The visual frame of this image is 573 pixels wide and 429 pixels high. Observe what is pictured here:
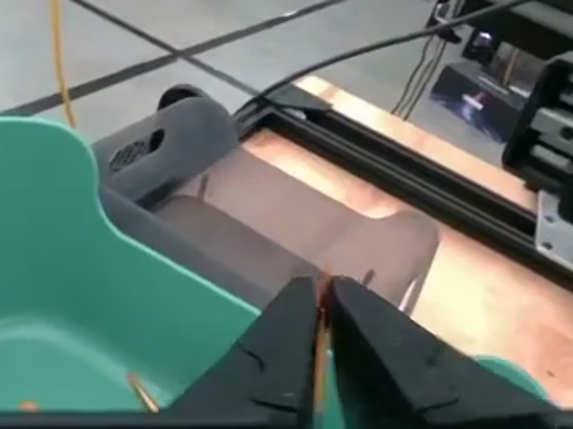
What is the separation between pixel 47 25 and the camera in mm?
2463

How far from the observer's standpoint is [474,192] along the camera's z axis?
537mm

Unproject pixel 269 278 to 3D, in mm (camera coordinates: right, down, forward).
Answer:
(-12, 44, 373)

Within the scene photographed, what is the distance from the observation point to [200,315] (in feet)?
0.834

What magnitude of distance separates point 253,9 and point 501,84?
5.192 ft

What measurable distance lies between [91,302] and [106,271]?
0.082ft

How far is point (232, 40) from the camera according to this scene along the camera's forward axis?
9.500 feet

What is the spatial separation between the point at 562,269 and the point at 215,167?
0.318 meters

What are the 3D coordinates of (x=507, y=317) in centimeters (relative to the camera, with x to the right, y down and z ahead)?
(17.4, 8.1, 42.8)

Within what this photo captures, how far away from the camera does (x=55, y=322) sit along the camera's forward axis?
28.5 centimetres

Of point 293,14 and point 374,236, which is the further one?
point 293,14

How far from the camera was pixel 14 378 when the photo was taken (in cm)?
26.1

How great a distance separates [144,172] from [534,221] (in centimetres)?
38.0

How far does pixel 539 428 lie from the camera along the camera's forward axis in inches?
1.49

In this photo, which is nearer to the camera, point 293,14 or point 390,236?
point 390,236

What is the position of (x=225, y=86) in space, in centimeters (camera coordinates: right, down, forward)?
(-28.9, -60.1, 249.2)

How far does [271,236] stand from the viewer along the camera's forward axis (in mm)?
403

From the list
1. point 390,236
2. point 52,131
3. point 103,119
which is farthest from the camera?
point 103,119

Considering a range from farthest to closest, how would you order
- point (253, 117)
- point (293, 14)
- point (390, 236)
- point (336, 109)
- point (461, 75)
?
point (293, 14)
point (461, 75)
point (336, 109)
point (253, 117)
point (390, 236)

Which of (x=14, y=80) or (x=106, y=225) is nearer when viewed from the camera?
(x=106, y=225)

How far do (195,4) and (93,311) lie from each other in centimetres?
317.6

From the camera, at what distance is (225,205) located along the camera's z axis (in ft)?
1.359

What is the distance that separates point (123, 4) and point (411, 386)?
315.3cm
